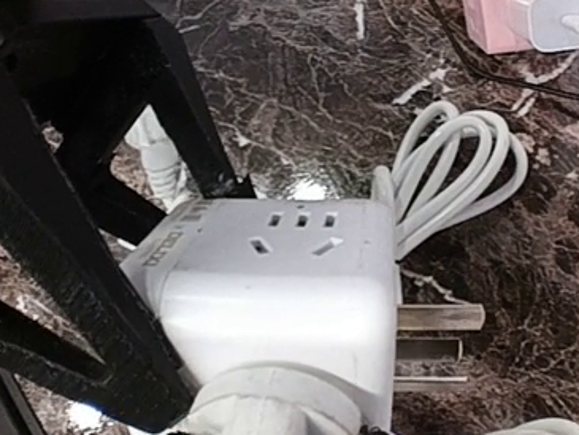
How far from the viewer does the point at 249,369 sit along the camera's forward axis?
0.311 feet

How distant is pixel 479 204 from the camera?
27.6 cm

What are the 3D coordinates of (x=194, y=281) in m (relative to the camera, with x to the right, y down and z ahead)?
(-0.018, 0.012, 0.099)

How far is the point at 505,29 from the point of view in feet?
0.85

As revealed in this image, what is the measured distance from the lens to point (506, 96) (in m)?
0.30

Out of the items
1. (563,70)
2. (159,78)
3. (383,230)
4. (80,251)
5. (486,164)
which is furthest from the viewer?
(563,70)

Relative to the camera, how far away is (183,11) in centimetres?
38.5

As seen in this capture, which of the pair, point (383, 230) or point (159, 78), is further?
point (159, 78)

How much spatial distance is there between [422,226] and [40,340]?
0.20 m

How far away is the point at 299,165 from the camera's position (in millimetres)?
319

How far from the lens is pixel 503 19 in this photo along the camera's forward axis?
0.26 meters

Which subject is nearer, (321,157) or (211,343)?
(211,343)

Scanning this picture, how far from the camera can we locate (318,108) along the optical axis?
12.92 inches

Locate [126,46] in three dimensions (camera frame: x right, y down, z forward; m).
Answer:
(-0.045, -0.047, 0.140)

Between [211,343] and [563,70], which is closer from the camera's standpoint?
[211,343]

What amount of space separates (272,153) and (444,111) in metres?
0.11

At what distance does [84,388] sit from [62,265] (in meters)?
0.03

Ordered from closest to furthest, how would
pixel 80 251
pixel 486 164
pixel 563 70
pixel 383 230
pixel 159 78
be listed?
pixel 80 251 < pixel 383 230 < pixel 159 78 < pixel 486 164 < pixel 563 70

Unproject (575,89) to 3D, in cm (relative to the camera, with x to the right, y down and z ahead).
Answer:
(17.2, -7.4, 28.9)

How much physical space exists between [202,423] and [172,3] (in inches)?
14.57

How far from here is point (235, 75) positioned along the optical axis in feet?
1.16

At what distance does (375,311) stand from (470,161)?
0.703ft

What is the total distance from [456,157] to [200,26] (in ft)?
0.69
